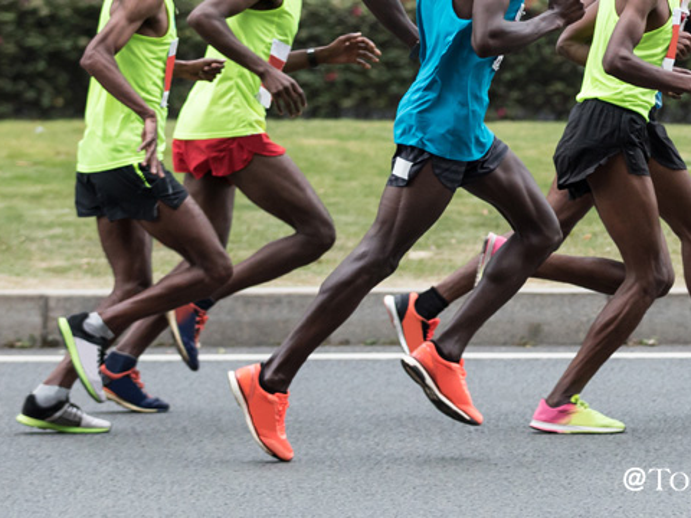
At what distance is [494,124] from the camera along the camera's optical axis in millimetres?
28736

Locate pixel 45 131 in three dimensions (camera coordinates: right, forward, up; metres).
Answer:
(-2.79, 28.03, 1.18)

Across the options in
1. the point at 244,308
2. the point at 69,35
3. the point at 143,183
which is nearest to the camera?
the point at 143,183

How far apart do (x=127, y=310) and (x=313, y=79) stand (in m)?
19.0

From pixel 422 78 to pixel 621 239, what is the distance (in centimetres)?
116

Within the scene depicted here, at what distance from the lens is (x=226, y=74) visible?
1258cm

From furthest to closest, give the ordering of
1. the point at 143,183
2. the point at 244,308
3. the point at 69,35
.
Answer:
the point at 69,35 > the point at 244,308 > the point at 143,183

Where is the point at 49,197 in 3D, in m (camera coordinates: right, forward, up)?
(-2.24, 22.89, 0.46)

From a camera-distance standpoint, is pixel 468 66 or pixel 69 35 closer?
pixel 468 66

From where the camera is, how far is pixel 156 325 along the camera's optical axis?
1239cm

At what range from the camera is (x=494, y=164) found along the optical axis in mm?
10620

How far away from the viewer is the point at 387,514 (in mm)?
9023

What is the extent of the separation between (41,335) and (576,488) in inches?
274

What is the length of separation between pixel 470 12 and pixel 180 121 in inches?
113

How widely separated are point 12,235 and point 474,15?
10951 mm

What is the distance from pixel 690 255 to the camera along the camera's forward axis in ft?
39.0

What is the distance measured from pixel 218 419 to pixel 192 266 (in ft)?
2.81

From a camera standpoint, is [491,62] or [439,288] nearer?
[491,62]

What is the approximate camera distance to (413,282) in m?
17.6

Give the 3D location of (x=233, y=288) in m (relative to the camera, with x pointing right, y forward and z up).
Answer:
(-0.48, 12.88, -0.13)

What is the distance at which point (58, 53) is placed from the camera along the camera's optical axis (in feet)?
97.9

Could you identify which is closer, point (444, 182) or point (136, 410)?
point (444, 182)

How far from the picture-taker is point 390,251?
34.0 ft
